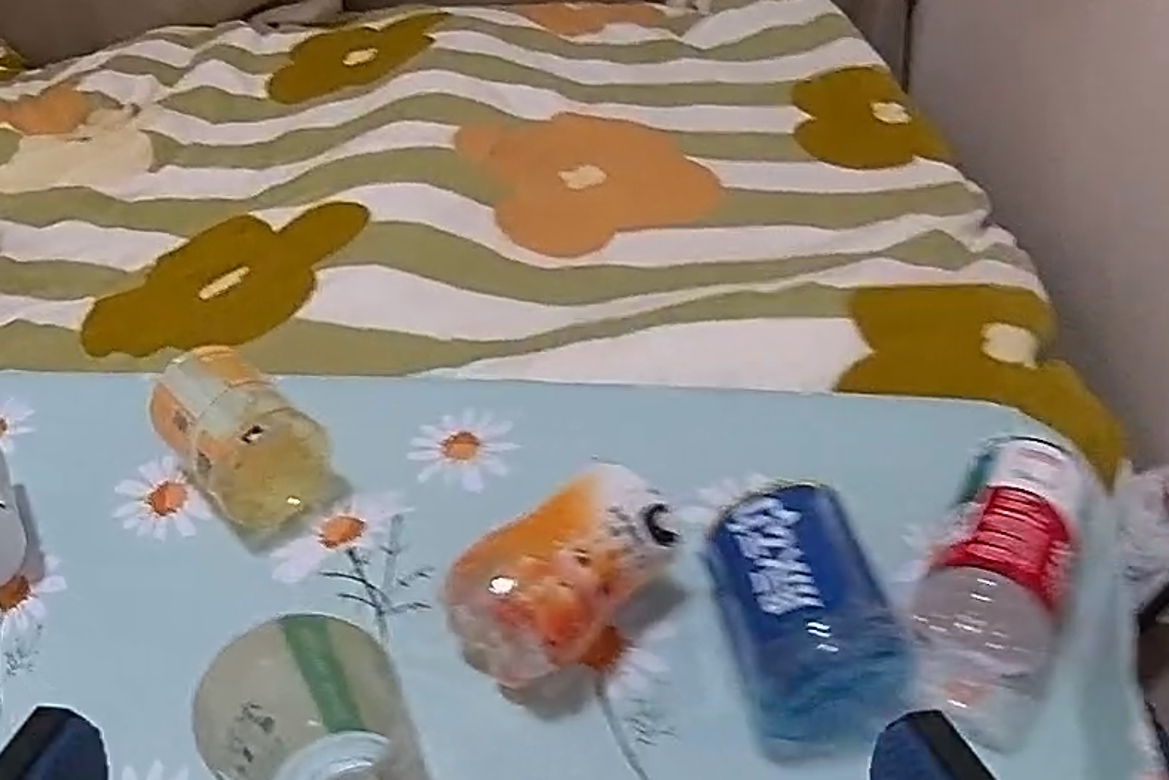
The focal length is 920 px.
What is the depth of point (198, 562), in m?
0.424
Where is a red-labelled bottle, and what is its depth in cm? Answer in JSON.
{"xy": [1000, 587], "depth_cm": 31.1}
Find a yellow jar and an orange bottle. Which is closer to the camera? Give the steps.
Yellow jar: at (242, 439), depth ~ 39.6 cm
Orange bottle: at (562, 587), depth ~ 33.7 cm
Compare the depths: 33.7 < 39.6
Answer: orange bottle
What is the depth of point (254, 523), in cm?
42.7
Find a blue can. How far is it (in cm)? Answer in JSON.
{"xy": [807, 617], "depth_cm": 31.2}
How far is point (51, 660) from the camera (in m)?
0.388
